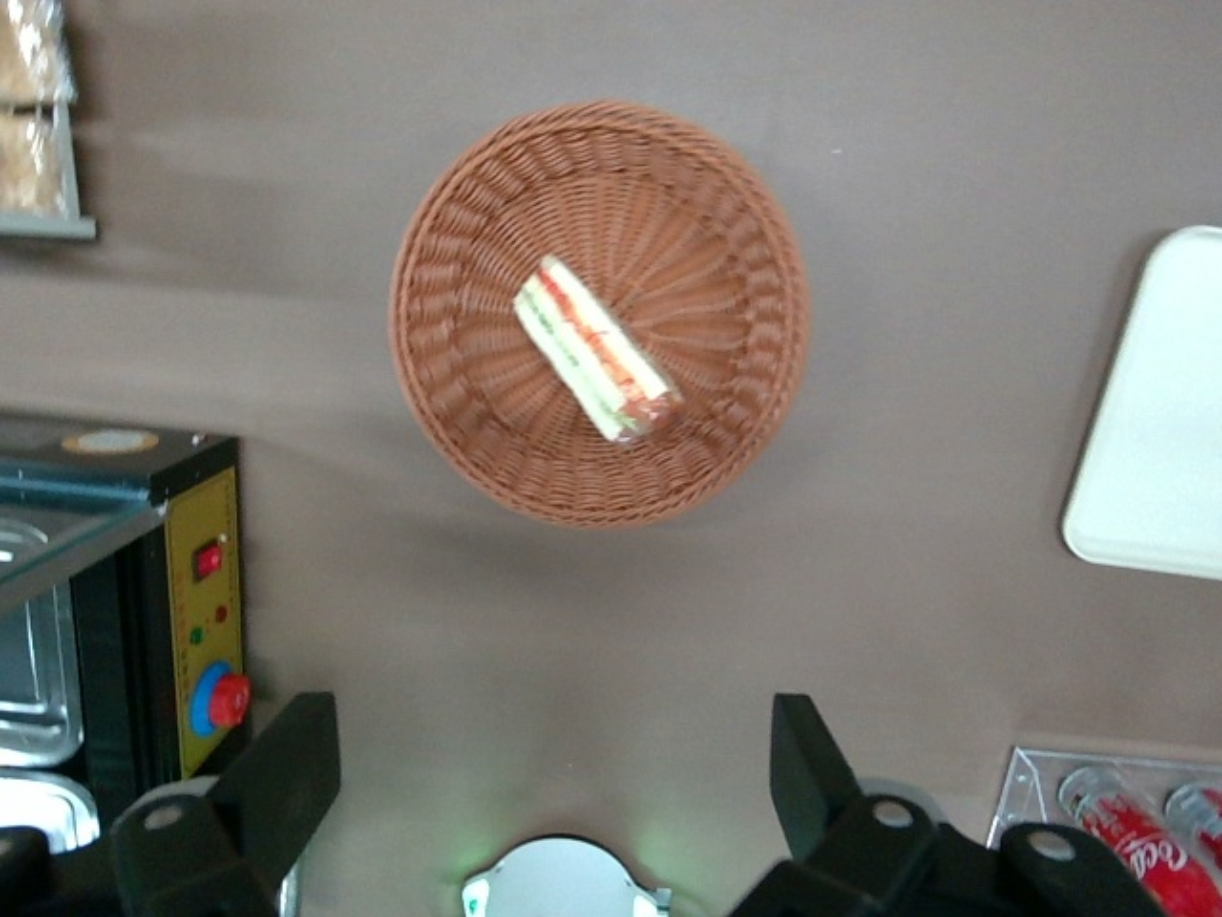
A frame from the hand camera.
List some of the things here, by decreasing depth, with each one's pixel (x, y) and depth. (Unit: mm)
1. red soda can: [1098, 799]; 642 mm
2. white plastic tray: [1146, 493]; 596 mm
3. metal tray: [62, 809]; 547 mm
4. metal tray: [41, 705]; 544 mm
5. brown wicker basket: [659, 218]; 535 mm
6. black and yellow machine: [123, 677]; 515 mm
7. wrapped bread: [611, 379]; 471 mm

